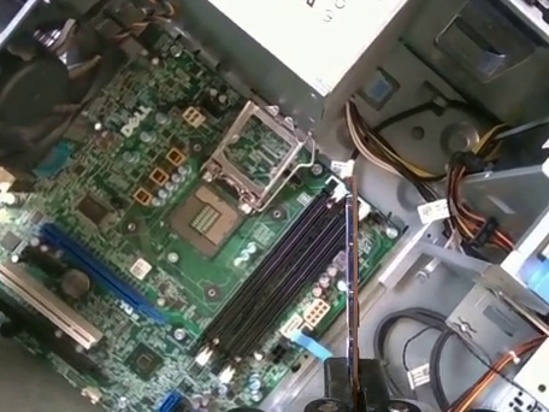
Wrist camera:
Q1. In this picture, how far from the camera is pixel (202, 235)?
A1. around 13.8 inches

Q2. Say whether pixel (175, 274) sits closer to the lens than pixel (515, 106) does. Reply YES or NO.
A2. NO

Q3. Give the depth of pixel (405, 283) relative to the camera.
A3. around 14.1 inches

